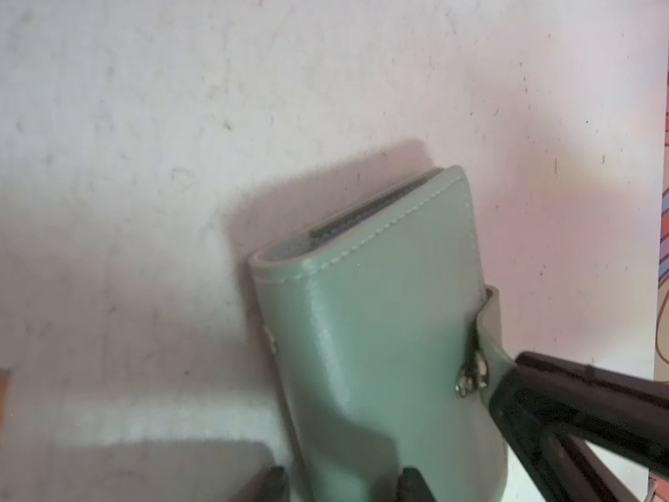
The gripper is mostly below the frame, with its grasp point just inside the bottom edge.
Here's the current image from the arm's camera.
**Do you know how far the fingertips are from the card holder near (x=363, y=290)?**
about 0.044 meters

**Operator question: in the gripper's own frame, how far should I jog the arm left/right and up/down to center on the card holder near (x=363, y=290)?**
right by 0.005 meters, up by 0.041 meters

